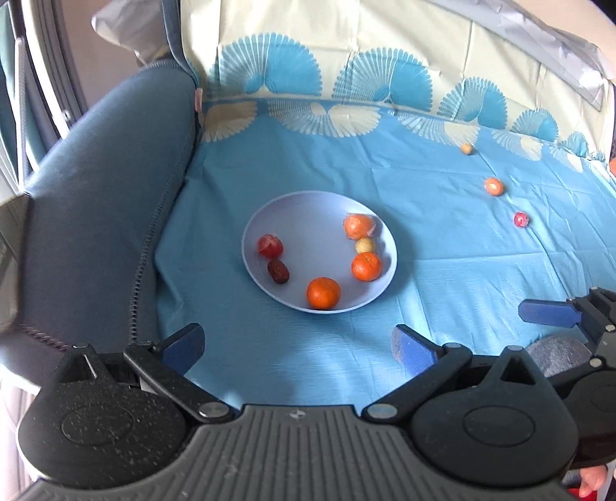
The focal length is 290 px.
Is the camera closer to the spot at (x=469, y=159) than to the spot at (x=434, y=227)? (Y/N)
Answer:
N.
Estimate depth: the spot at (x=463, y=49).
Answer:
51.0 cm.
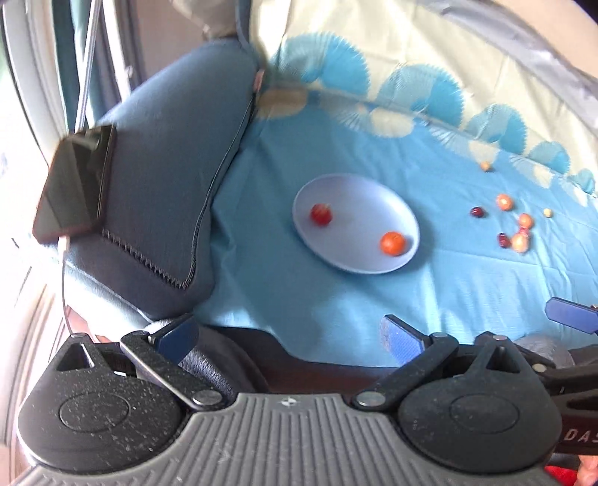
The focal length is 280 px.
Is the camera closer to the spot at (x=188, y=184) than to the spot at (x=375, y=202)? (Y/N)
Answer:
Y.
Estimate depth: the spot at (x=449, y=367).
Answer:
8.1 cm.
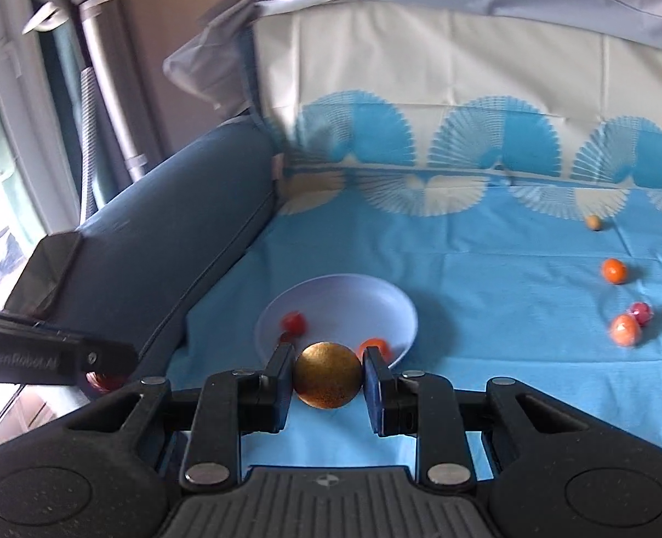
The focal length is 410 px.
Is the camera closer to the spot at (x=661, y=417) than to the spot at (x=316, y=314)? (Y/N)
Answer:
Y.
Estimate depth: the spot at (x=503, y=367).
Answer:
43.1 cm.
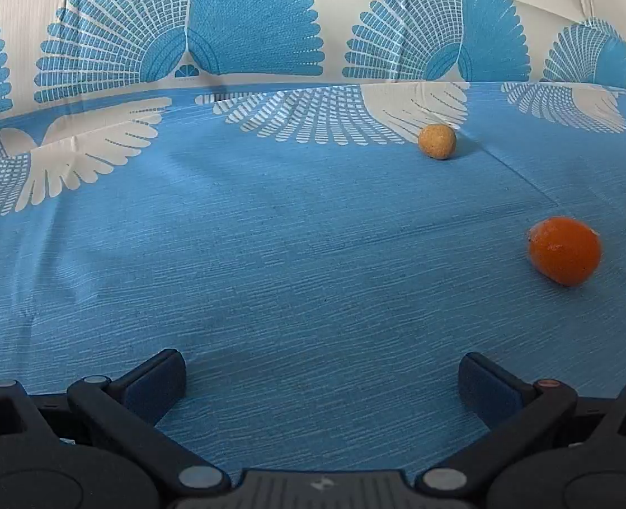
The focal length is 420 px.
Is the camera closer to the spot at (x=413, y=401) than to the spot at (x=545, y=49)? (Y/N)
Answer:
Y.
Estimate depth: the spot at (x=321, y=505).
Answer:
5.4 cm.
